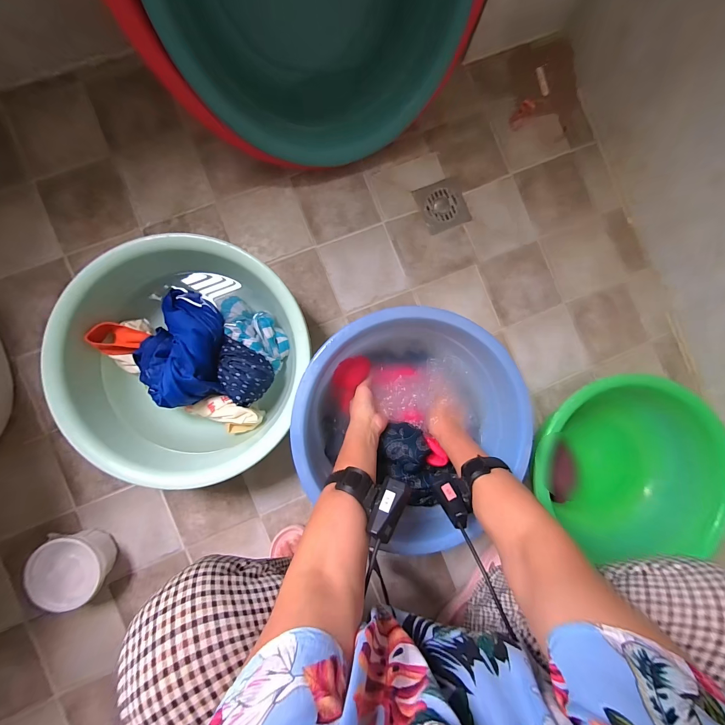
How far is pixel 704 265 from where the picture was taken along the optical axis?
0.56 metres

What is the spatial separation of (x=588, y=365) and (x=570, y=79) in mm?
595

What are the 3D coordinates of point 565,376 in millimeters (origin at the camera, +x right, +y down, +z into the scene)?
(427, 29, 644)

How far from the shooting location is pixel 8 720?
1.843 feet

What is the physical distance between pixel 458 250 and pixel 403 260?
0.12 meters

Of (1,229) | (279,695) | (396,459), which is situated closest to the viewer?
(279,695)

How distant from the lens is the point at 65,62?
0.55 m

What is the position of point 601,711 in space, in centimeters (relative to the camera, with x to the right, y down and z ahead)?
(15.2, 22.2, 19.5)

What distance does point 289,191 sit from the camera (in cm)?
61.2

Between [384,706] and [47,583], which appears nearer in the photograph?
[384,706]

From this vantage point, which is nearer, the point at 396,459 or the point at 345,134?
the point at 396,459

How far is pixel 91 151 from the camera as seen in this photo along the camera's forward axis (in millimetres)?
578

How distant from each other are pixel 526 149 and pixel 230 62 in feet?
1.93

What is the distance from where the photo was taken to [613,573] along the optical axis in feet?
1.17

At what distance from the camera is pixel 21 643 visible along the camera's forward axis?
0.56m

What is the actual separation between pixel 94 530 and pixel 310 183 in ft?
2.54

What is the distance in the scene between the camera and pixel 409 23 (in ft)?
1.72

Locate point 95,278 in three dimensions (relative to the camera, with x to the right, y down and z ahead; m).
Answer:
(-0.405, -0.128, 0.464)

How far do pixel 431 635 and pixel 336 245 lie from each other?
609 mm

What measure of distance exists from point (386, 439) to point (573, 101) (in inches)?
31.86

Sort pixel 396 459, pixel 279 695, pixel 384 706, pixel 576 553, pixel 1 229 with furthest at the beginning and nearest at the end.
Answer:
1. pixel 1 229
2. pixel 396 459
3. pixel 576 553
4. pixel 384 706
5. pixel 279 695

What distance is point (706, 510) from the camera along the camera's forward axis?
54.8 centimetres

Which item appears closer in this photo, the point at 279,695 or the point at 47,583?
the point at 279,695
